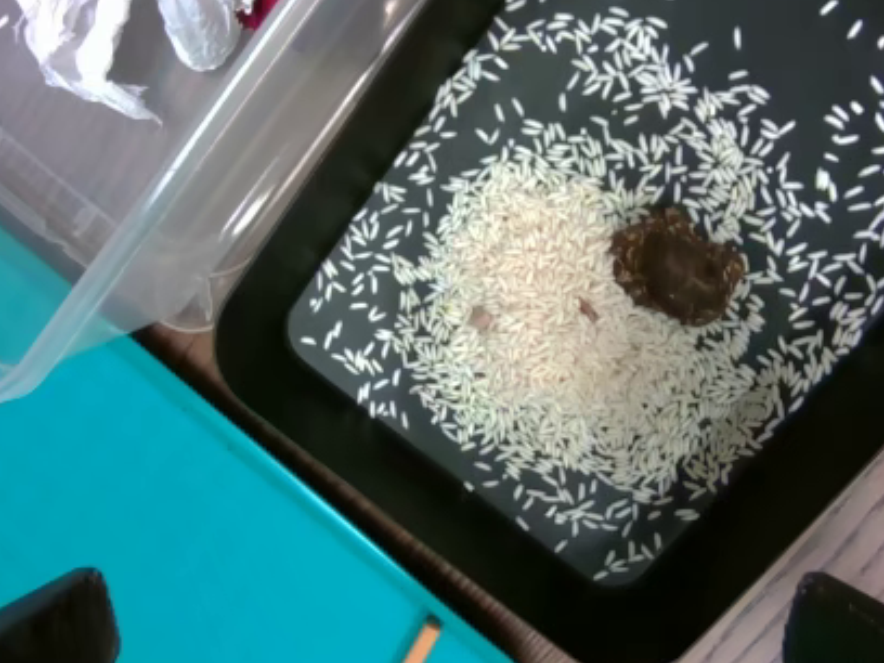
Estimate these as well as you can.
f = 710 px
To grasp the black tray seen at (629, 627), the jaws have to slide right.
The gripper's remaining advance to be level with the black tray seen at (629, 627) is 12.2 cm.
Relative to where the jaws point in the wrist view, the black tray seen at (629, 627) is 12.9 cm down.
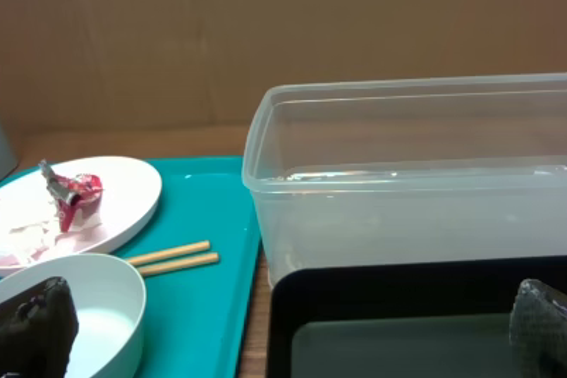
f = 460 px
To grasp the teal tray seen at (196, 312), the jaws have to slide left.
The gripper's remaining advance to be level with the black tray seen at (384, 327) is 15.5 cm.
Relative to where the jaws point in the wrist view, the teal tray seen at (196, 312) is 18.3 cm down.
